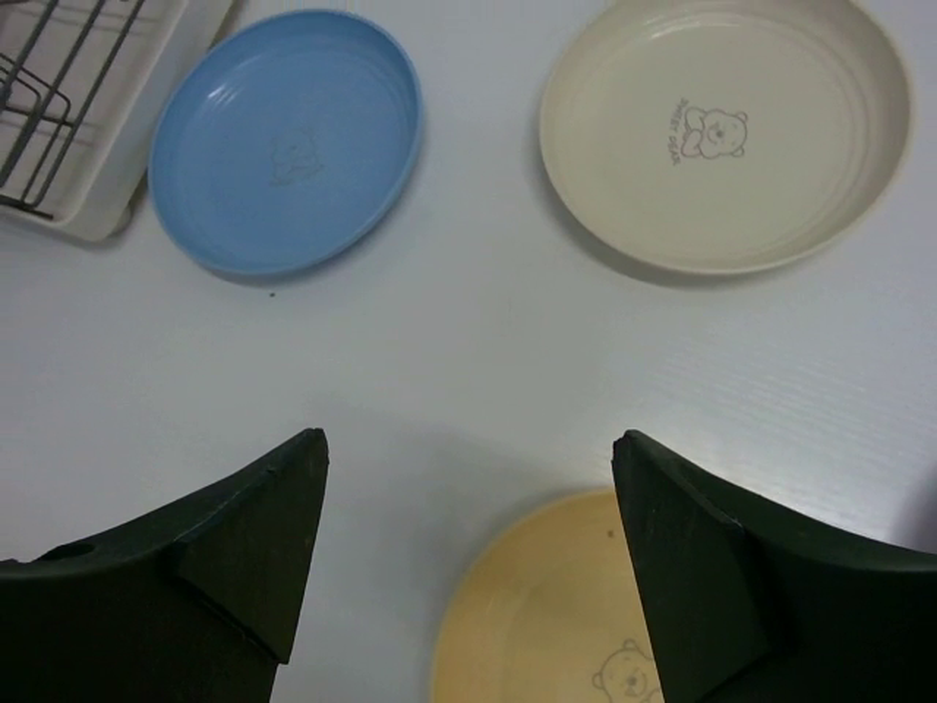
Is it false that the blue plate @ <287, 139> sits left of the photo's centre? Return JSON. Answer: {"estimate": "no"}
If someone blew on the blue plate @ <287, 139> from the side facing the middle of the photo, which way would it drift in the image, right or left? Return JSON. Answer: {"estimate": "left"}
